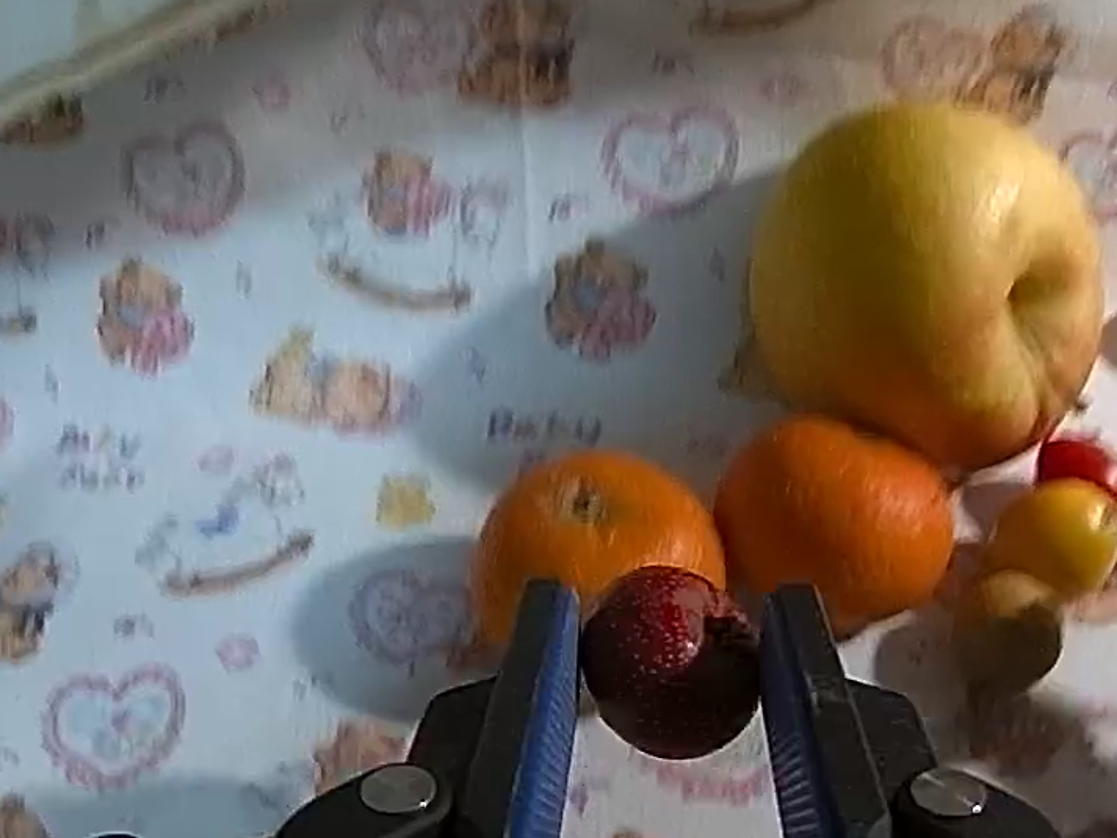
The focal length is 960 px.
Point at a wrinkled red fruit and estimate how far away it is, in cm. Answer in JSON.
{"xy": [666, 653], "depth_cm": 11.7}
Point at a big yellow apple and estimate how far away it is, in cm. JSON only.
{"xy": [928, 299], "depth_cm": 19.2}
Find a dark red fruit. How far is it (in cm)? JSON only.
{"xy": [1075, 455], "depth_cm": 21.6}
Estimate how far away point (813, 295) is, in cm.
20.3
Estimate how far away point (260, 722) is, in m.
0.180
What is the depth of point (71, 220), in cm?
22.9
